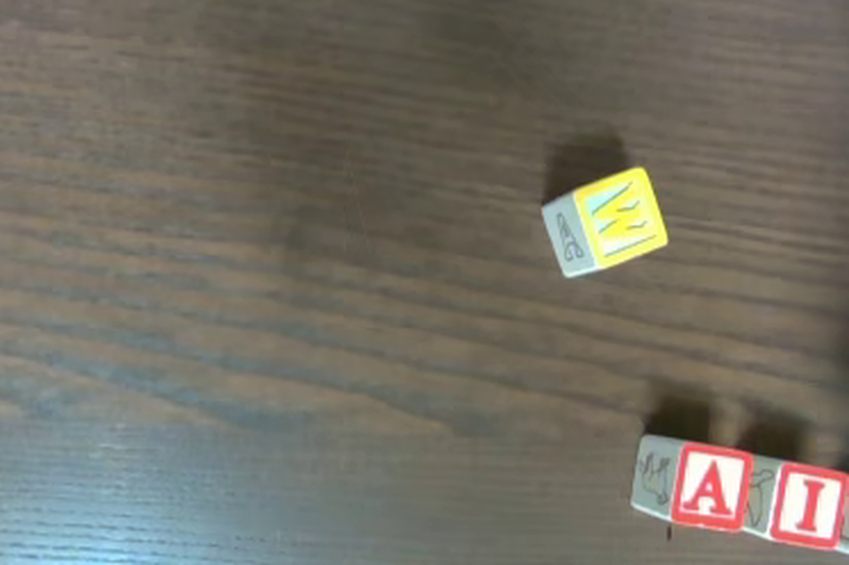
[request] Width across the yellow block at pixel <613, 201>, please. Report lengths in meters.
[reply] Something like 0.027 m.
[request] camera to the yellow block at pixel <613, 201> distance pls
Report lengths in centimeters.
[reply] It's about 26.4 cm away.
